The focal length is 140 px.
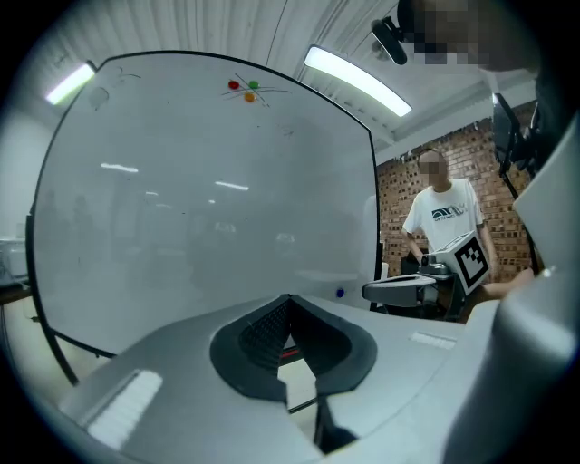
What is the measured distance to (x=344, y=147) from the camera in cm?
43.8

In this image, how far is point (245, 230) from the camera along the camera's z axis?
27.6cm

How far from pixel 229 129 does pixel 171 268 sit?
0.321m

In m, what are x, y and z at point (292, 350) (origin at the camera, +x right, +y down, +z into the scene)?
(0.005, 0.329, 0.304)

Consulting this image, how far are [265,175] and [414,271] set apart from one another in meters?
1.862

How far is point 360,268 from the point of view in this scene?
45.6 cm

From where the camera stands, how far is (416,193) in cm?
140.5

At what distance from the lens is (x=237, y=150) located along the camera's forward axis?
0.878 ft

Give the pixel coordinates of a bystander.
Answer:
[443, 217]

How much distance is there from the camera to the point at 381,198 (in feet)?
6.430

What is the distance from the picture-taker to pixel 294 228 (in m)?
0.330

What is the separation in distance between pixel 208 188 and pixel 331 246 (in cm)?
34.1

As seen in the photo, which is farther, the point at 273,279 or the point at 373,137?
the point at 373,137

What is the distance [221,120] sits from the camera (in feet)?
0.810

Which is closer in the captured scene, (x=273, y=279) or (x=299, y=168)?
(x=273, y=279)

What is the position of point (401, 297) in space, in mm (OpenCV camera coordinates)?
(142, 87, 137)

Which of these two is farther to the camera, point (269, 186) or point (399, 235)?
point (399, 235)

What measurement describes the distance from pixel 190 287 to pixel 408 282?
0.362 meters
